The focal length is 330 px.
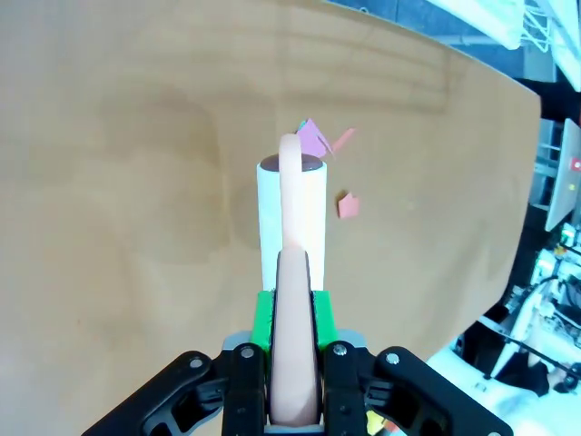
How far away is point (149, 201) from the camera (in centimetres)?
22.8

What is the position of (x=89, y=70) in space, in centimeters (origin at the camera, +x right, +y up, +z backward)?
(-13.4, 10.2, -17.5)

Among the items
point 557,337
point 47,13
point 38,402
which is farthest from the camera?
point 557,337

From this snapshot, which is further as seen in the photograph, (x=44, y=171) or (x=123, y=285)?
(x=123, y=285)

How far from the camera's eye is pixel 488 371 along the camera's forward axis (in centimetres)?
175.9

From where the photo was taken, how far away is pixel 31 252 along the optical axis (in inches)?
7.26

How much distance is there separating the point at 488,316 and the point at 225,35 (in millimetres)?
2591

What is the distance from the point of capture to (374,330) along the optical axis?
1.477 ft

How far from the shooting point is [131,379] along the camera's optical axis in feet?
0.85

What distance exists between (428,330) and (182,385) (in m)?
0.58

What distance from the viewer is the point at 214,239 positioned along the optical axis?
269 millimetres

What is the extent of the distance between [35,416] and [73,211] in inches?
8.45

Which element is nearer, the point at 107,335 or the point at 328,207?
the point at 107,335

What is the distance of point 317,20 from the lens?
25.6cm

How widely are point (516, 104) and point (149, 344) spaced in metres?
0.75

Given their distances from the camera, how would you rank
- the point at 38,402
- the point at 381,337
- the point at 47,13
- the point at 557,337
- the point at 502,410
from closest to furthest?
the point at 47,13, the point at 38,402, the point at 381,337, the point at 502,410, the point at 557,337

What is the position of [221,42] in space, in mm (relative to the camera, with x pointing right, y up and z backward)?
(-51, 136, -220)

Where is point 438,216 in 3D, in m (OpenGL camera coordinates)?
(0.222, 0.009, -0.457)

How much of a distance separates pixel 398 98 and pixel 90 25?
31.1cm

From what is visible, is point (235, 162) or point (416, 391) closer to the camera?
point (416, 391)

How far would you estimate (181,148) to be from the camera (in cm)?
23.0

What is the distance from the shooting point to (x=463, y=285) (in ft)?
1.98

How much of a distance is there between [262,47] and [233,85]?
0.04 metres
